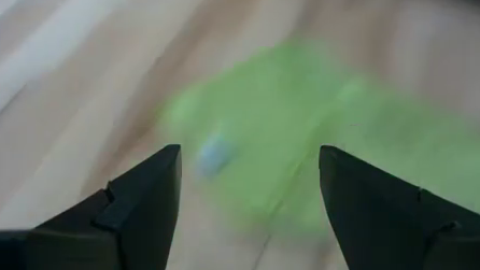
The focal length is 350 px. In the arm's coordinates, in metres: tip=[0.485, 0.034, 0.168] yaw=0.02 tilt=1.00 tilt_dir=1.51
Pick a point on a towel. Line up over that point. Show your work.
Towel: pixel (301, 133)
Going straight down, the gripper lands at: (207, 264)
Error right in the picture ≈ 0.075 m
Error up in the picture ≈ 0.100 m
Picture right, in the arm's axes = (cos(yaw), sin(yaw)) = (cos(0.02), sin(0.02)) = (1.000, 0.020)
Picture up, in the arm's axes = (-sin(yaw), cos(yaw)) = (-0.020, 1.000)
Move = error right × picture right + error up × picture up = 0.075 × (1.000, 0.020) + 0.100 × (-0.020, 1.000) = (0.073, 0.102) m
Goal = tip + move = (0.485, 0.034) + (0.073, 0.102) = (0.558, 0.136) m
Length of the move = √(0.073² + 0.102²) = 0.125 m
Lined up already (within 0.02 m)? 0.125 ≥ 0.02, so no
